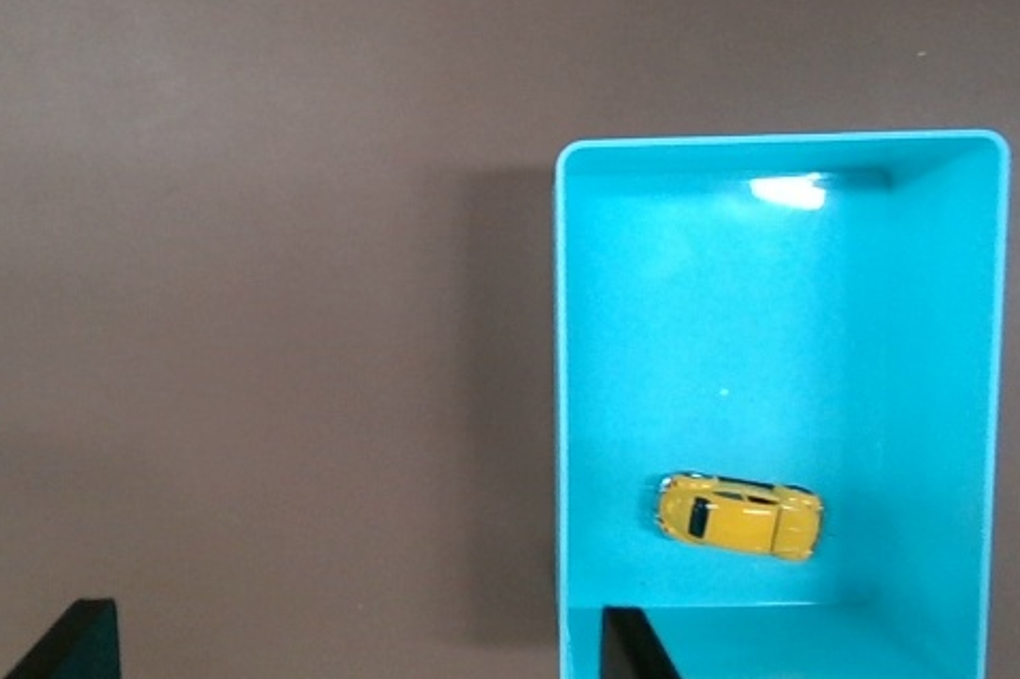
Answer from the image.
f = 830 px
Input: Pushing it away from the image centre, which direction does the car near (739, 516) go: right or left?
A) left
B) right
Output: B
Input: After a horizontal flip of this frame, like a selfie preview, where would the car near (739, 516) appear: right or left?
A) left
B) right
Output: A
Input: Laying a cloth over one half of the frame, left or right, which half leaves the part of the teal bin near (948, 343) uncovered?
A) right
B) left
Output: B
